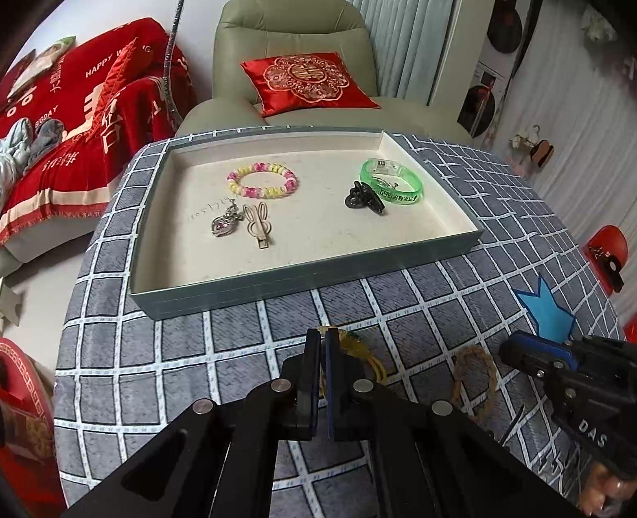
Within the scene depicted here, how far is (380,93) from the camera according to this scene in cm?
110.3

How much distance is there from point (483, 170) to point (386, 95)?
38.70 inches

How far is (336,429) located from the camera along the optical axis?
0.203 feet

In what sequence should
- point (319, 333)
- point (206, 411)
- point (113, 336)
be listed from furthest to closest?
point (113, 336) → point (319, 333) → point (206, 411)

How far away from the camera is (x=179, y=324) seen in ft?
0.49

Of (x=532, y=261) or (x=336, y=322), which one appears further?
(x=532, y=261)

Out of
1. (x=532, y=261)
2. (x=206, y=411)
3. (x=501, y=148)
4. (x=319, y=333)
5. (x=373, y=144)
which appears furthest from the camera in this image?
(x=501, y=148)

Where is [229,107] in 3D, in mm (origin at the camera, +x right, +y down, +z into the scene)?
(-259, -443, 602)

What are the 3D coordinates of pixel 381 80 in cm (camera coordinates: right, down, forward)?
(32.2, -93.9, 104.6)

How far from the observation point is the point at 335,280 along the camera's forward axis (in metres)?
0.18

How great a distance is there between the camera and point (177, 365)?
13.2cm

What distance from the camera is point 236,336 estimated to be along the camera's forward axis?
150 millimetres

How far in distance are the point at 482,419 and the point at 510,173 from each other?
0.54 m

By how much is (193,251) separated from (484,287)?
0.26 meters

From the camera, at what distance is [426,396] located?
135 mm

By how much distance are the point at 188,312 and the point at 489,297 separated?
25.1cm

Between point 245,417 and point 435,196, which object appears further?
point 435,196

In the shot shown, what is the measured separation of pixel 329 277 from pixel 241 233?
85mm

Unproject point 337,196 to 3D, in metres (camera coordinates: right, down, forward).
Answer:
(0.019, -0.063, 0.248)

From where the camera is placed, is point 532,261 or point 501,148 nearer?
point 532,261

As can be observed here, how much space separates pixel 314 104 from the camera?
0.70 m

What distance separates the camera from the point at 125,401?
0.11m

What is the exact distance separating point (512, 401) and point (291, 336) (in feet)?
0.60
